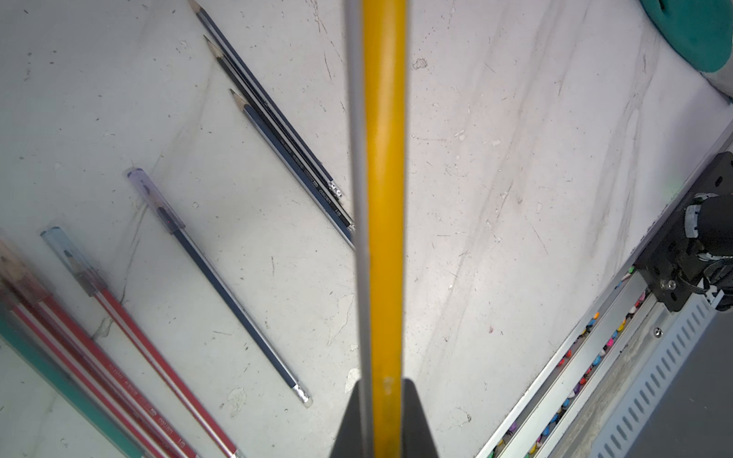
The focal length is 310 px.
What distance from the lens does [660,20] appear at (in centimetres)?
33.2

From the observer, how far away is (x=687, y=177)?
1.117 feet

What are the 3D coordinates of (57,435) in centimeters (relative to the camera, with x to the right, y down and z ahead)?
(-19.4, 12.2, 21.2)

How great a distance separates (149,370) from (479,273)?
261 millimetres

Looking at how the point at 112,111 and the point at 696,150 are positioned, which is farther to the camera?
the point at 696,150

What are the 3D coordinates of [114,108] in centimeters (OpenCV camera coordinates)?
(-17.3, -7.8, 22.5)

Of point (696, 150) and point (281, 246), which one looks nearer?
point (281, 246)

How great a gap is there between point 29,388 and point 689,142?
0.643 metres

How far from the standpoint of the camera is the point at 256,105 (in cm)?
24.0

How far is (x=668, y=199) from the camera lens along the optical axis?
0.332m

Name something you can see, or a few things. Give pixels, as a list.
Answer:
- yellow pencil (383, 165)

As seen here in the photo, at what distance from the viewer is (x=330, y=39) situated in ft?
0.850

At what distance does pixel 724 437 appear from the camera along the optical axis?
0.331 meters

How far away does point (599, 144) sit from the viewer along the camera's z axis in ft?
1.034

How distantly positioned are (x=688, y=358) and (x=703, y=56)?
0.335 meters

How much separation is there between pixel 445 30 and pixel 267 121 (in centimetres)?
18.3

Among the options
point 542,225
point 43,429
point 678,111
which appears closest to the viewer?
point 43,429

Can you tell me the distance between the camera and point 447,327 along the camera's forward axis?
268 mm
